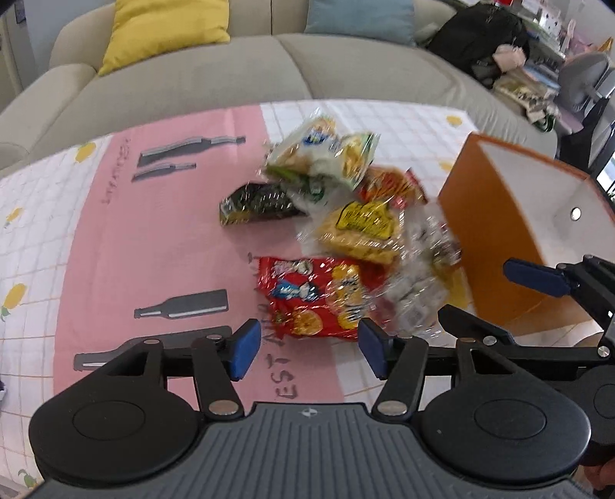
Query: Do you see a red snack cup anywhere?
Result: no
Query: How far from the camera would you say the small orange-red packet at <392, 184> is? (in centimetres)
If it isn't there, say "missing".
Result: 32.1
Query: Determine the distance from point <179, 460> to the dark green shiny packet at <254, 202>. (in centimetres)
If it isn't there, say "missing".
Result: 27.7
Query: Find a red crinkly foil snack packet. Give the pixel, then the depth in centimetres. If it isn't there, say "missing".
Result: <311, 298>, 24.1 cm
